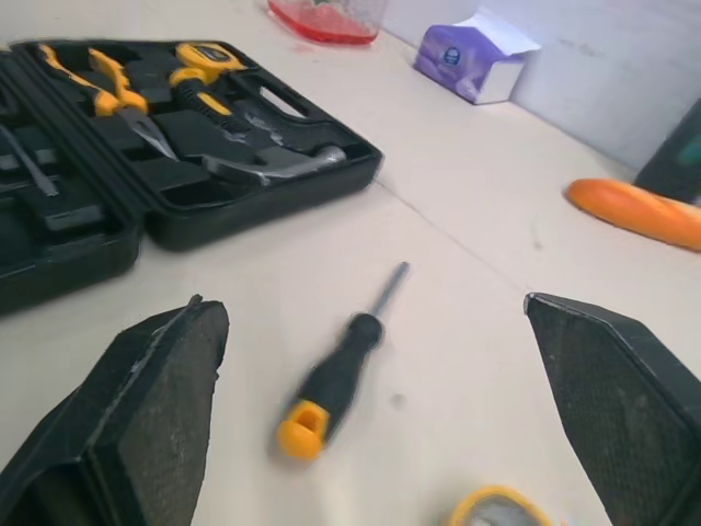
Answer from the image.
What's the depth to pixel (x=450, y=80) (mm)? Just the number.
600
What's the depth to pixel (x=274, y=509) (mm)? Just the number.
161
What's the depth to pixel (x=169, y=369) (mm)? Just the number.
67
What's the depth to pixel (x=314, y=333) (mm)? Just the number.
226
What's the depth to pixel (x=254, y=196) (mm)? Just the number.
258
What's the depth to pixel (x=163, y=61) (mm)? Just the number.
362
